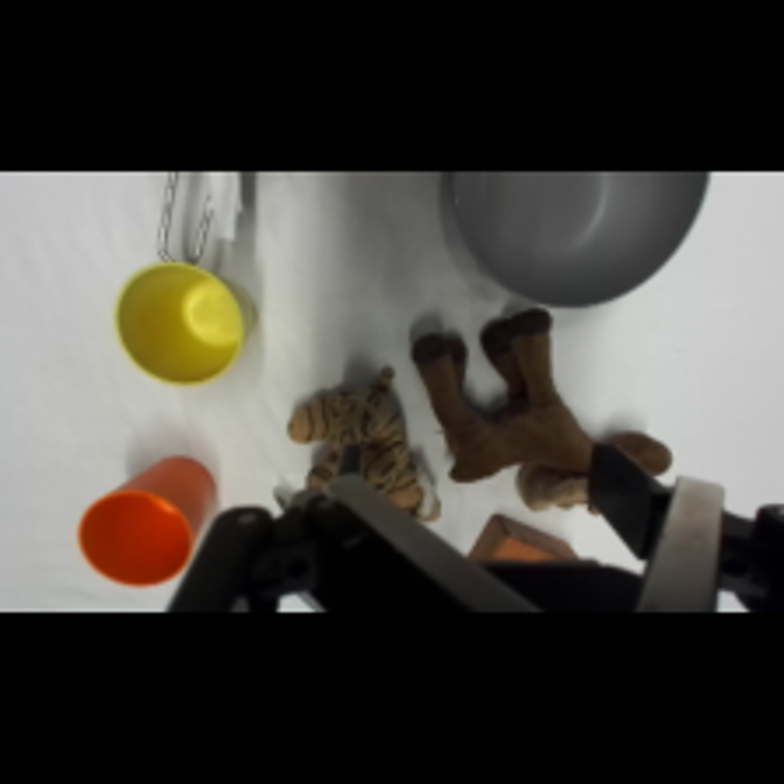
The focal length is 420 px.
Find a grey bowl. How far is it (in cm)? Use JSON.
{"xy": [575, 232], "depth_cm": 35.0}
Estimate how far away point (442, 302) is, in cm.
36.2
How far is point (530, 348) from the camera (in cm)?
34.0
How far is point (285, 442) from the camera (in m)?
0.39
